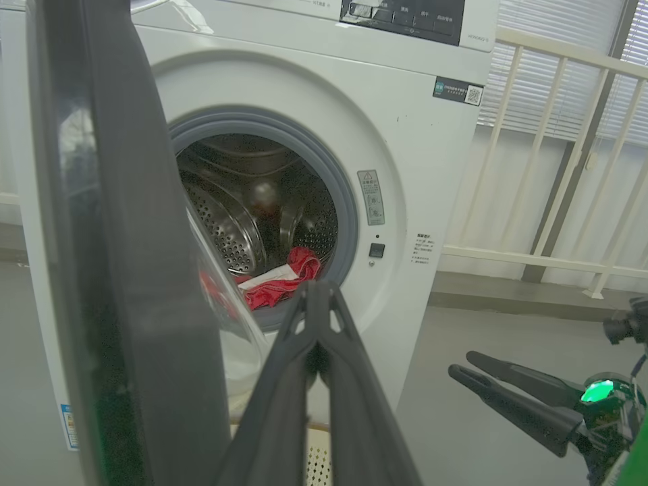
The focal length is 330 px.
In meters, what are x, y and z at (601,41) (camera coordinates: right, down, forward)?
(1.055, -0.765, 1.198)

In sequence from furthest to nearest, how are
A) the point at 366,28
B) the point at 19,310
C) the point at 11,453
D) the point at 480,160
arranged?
1. the point at 480,160
2. the point at 19,310
3. the point at 11,453
4. the point at 366,28

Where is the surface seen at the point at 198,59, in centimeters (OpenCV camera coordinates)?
(-14.6, -21.4, 37.3)

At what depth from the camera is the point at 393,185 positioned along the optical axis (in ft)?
1.471

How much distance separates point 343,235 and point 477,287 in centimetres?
115.0

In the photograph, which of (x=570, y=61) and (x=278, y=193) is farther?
(x=570, y=61)

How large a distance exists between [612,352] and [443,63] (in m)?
1.289

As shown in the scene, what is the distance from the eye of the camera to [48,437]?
0.624m

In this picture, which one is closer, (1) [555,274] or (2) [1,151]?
(2) [1,151]

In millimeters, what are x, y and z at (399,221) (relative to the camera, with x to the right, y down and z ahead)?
(105, -31, 467)

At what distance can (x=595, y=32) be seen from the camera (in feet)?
3.895

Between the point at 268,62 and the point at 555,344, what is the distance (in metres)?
1.316

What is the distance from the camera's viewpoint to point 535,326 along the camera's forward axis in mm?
1280

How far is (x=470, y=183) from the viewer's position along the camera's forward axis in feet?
4.473

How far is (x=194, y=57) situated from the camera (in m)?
0.369

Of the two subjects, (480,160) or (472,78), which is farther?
(480,160)

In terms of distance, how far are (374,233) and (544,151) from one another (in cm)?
124.5

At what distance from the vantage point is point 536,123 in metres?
1.261

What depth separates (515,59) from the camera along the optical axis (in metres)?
1.145

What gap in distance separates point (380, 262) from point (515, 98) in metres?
1.129

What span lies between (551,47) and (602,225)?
759mm

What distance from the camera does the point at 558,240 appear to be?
1431mm

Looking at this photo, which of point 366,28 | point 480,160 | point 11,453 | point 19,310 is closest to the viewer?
point 366,28
